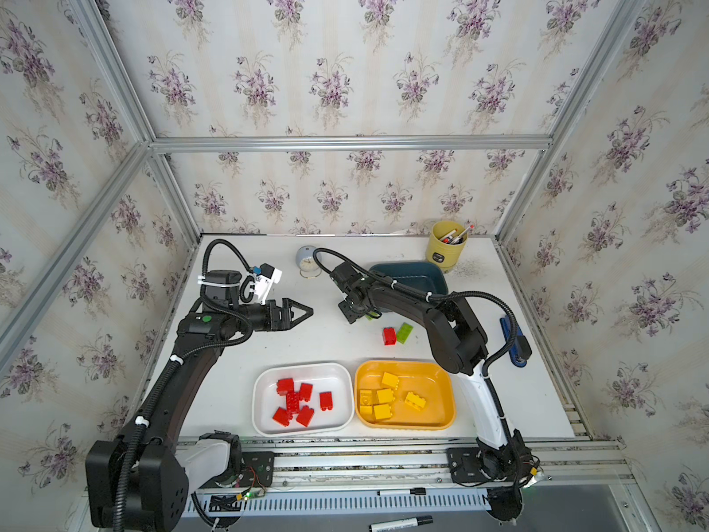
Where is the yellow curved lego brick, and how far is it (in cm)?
(365, 397), 85.1 cm
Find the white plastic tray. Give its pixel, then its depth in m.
(287, 399), 0.814 m
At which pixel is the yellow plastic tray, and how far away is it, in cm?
(390, 395), 82.9 cm
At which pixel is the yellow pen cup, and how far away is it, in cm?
(448, 240), 108.2 cm
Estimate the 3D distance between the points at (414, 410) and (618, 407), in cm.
48.7
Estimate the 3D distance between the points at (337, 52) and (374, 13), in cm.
12.3
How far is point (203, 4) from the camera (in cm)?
77.7
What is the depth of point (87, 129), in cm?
75.2
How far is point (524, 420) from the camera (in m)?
0.824
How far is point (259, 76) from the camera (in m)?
0.901
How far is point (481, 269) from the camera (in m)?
1.151
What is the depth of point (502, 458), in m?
0.637
